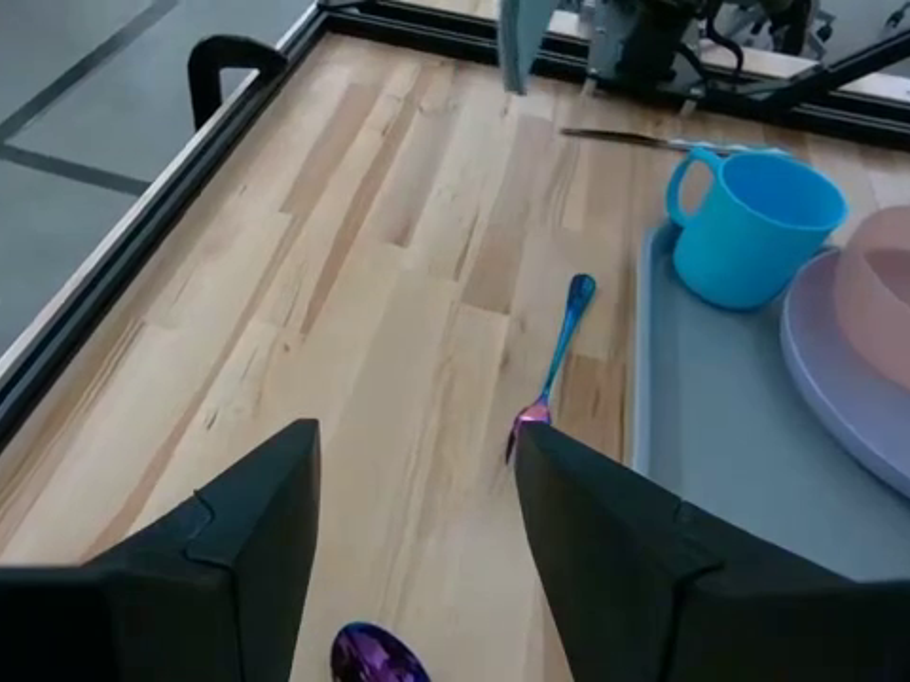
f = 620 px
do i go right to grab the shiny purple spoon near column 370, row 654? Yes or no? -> no
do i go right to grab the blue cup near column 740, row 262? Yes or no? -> yes
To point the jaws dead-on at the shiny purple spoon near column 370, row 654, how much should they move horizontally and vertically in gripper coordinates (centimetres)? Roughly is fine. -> left by 1; down by 17
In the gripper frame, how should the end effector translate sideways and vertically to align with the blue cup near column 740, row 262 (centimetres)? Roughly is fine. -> right by 25; down by 4
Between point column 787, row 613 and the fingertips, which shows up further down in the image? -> point column 787, row 613
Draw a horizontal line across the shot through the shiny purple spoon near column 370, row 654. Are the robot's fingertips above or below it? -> above
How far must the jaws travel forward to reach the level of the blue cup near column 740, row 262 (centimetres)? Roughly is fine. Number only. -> 33
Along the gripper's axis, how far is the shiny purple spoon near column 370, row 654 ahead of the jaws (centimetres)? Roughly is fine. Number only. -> 12
